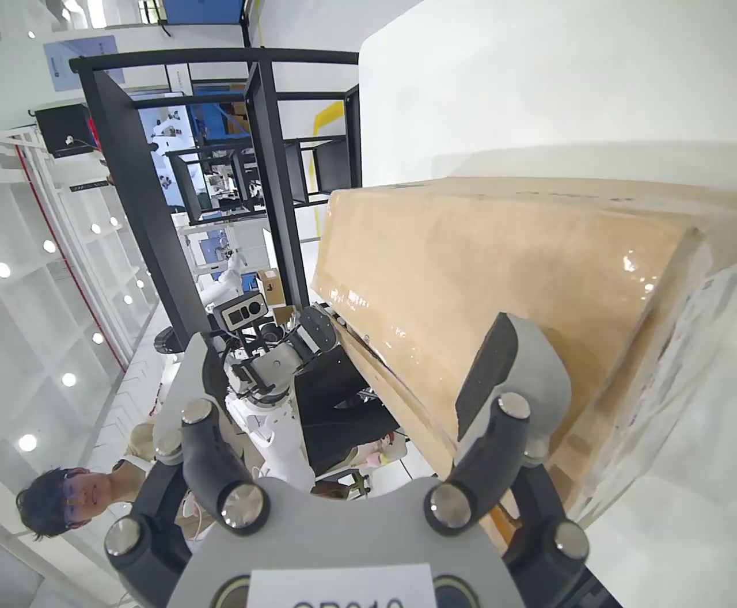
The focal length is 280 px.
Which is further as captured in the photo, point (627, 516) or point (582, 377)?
point (627, 516)

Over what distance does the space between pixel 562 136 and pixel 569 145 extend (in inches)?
0.40

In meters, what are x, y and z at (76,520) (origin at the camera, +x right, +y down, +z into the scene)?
(-0.988, 0.756, 0.874)

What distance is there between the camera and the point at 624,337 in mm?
75

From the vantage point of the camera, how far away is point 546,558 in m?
0.053

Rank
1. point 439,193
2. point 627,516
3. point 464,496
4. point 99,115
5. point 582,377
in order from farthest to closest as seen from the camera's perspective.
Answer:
1. point 99,115
2. point 627,516
3. point 439,193
4. point 582,377
5. point 464,496

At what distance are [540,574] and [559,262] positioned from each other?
0.084 meters

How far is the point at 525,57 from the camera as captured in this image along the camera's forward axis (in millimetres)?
229

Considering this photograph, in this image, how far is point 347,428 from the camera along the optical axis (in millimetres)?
1010

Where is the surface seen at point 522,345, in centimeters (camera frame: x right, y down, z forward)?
(4.7, 1.3, 8.0)

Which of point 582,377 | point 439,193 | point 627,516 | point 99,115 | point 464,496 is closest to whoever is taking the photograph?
point 464,496

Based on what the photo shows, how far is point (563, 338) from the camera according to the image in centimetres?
9.0

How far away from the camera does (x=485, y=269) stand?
115 millimetres

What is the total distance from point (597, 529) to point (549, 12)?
500mm

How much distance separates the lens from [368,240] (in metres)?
0.224

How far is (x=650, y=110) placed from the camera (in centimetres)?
16.4

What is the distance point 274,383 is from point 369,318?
0.198 meters

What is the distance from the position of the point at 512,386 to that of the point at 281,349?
12.46 inches

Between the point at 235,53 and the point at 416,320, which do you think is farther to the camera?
the point at 235,53

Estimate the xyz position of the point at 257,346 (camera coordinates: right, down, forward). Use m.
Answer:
(-0.141, 0.062, 0.378)

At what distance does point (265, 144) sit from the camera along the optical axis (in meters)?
0.741

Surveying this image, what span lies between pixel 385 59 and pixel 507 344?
1.697 ft

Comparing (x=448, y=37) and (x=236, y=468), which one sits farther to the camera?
(x=448, y=37)
